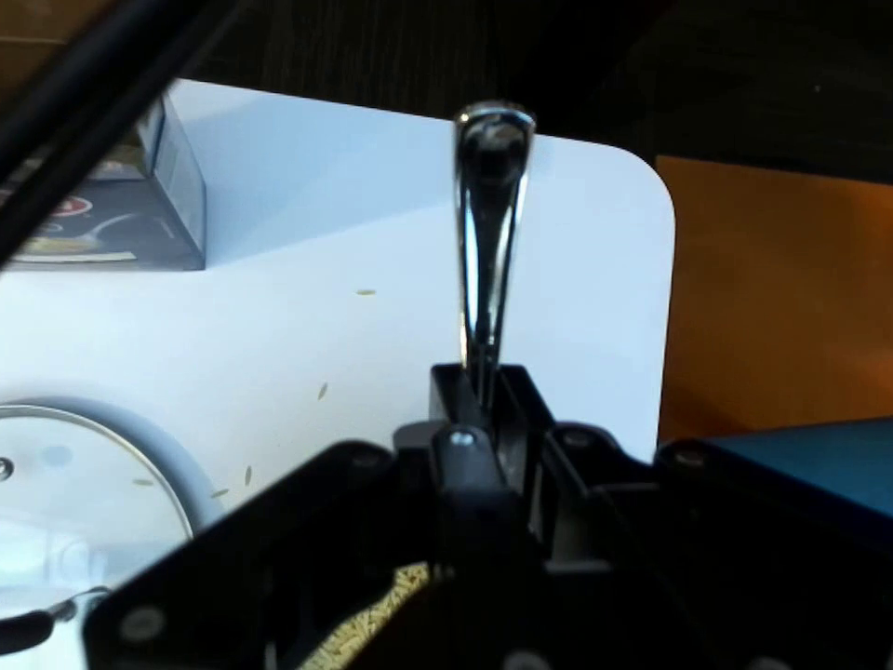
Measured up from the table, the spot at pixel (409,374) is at 0.0 centimeters.
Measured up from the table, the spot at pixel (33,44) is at 12.3 centimeters.
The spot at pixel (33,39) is 12.6 centimeters above the table.
